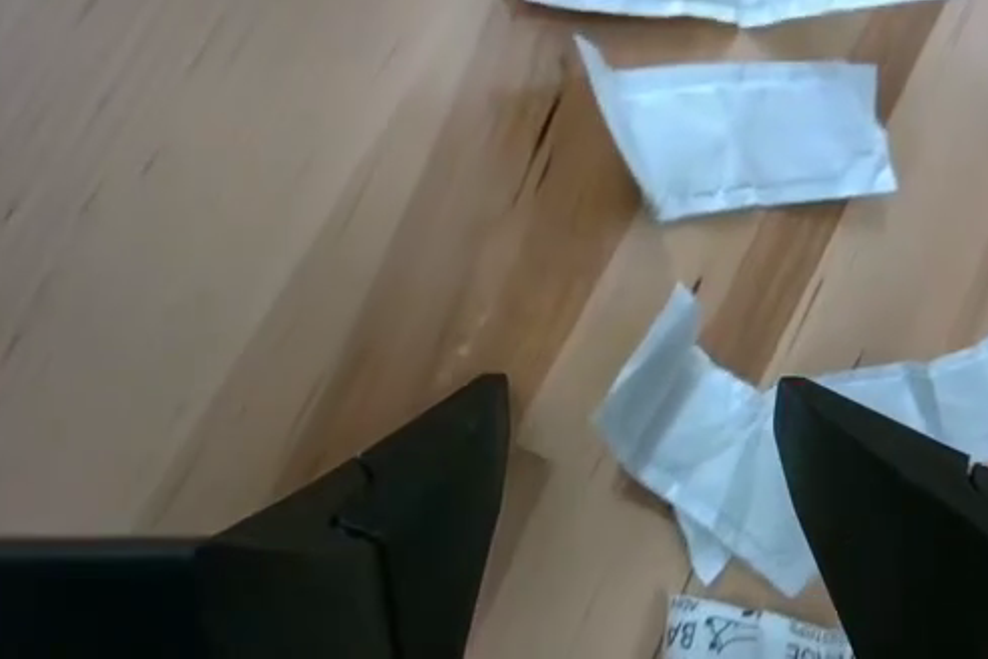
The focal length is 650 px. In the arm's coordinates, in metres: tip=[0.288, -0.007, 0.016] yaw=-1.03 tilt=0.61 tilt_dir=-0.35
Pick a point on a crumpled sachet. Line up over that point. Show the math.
Crumpled sachet: pixel (744, 436)
Spot straight below the gripper: (617, 409)
Offset right in the picture ≈ 0.026 m
Offset up in the picture ≈ -0.007 m
Picture right, in the arm's axes = (cos(yaw), sin(yaw)) = (cos(-1.03), sin(-1.03)) = (0.515, -0.857)
Picture up, in the arm's axes = (-sin(yaw), cos(yaw)) = (0.857, 0.515)
Move = offset right × picture right + offset up × picture up = 0.026 × (0.515, -0.857) + (-0.007) × (0.857, 0.515) = (0.007, -0.026) m
New position = tip + move = (0.288, -0.007) + (0.007, -0.026) = (0.295, -0.033) m
Distance to move = √(0.007² + (-0.026)²) = 0.027 m
Already lined up (within 0.02 m)? 0.027 ≥ 0.02, so no
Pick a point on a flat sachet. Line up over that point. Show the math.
Flat sachet: pixel (735, 133)
Spot straight below the gripper: (617, 409)
Offset right in the picture ≈ 0.021 m
Offset up in the picture ≈ 0.051 m
Picture right, in the arm's axes = (cos(yaw), sin(yaw)) = (cos(-1.03), sin(-1.03)) = (0.515, -0.857)
Picture up, in the arm's axes = (-sin(yaw), cos(yaw)) = (0.857, 0.515)
Move = offset right × picture right + offset up × picture up = 0.021 × (0.515, -0.857) + 0.051 × (0.857, 0.515) = (0.055, 0.008) m
New position = tip + move = (0.288, -0.007) + (0.055, 0.008) = (0.343, 0.001) m
Distance to move = √(0.055² + 0.008²) = 0.056 m
Already lined up (within 0.02 m)? 0.056 ≥ 0.02, so no
